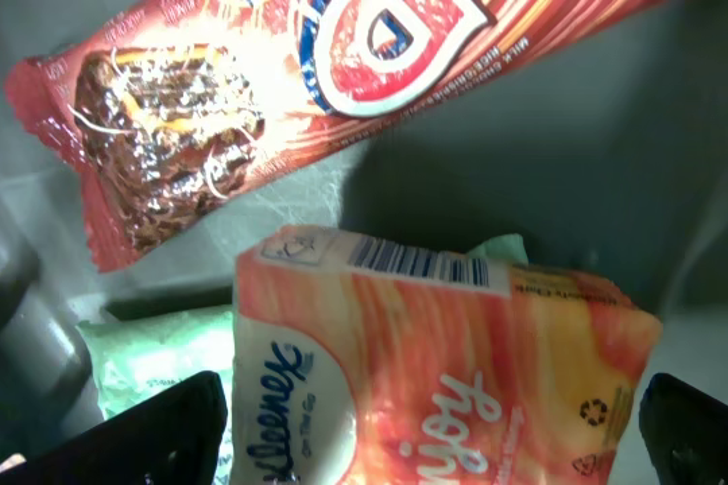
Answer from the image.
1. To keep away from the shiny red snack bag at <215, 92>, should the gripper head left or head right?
right
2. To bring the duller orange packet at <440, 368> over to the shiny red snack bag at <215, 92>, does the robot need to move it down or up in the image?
up
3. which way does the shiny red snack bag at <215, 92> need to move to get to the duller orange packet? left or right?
right
